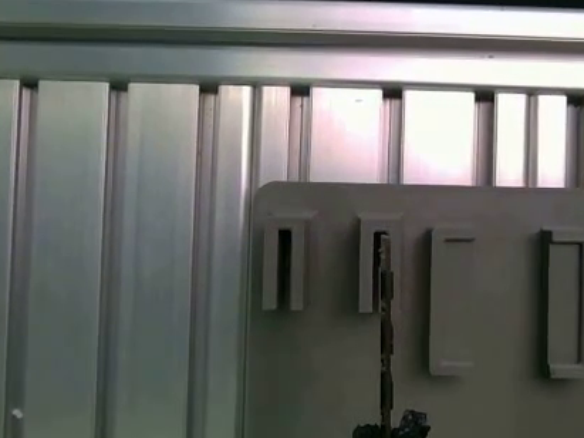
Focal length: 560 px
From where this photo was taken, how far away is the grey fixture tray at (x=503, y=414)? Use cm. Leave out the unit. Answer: 22.6
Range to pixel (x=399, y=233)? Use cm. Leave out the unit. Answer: 22.2
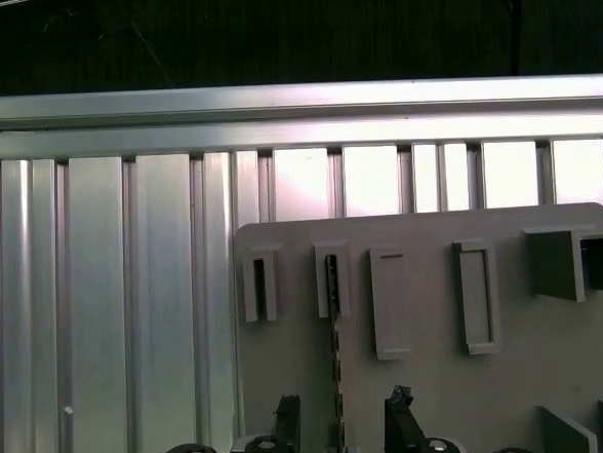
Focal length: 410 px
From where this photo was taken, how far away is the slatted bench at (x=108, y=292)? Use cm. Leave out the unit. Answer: 23.0
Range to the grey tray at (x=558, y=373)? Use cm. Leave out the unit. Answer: 21.5
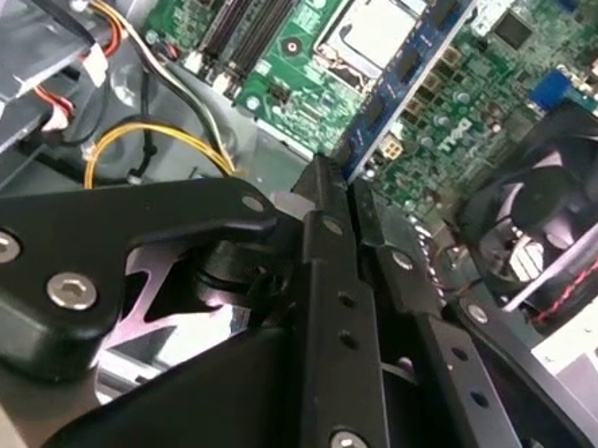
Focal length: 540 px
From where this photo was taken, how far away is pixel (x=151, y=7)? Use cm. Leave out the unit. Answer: 32.1
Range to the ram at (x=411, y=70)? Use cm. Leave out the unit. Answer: 15.6
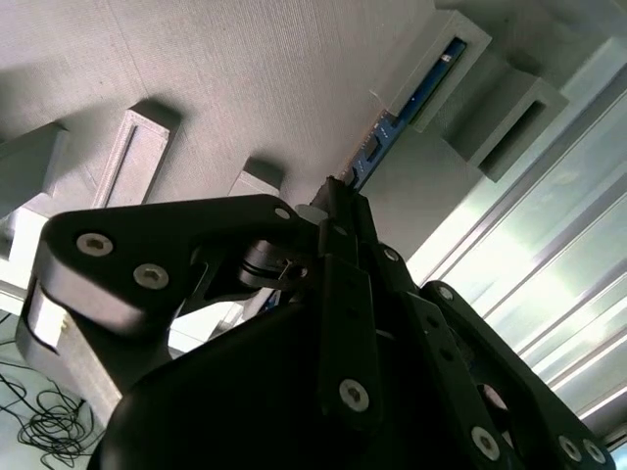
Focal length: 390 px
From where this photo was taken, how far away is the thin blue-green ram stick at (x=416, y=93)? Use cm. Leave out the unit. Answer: 12.8
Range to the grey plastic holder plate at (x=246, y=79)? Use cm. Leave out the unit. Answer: 14.7
